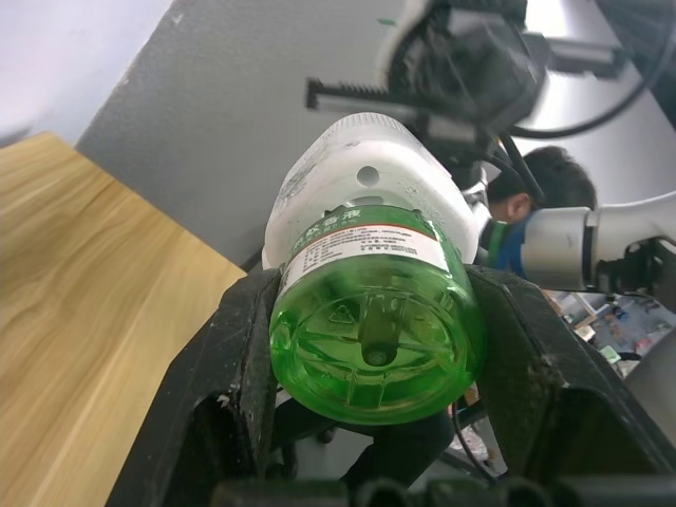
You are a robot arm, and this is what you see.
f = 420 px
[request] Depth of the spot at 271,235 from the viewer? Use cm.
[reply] 11.6 cm
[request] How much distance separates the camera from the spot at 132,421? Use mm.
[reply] 304 mm
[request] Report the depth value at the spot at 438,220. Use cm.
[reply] 11.2 cm
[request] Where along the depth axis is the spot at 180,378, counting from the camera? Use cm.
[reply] 6.1 cm
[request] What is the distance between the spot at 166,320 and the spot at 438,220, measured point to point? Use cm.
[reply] 35.1 cm
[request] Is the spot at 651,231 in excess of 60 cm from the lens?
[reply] no
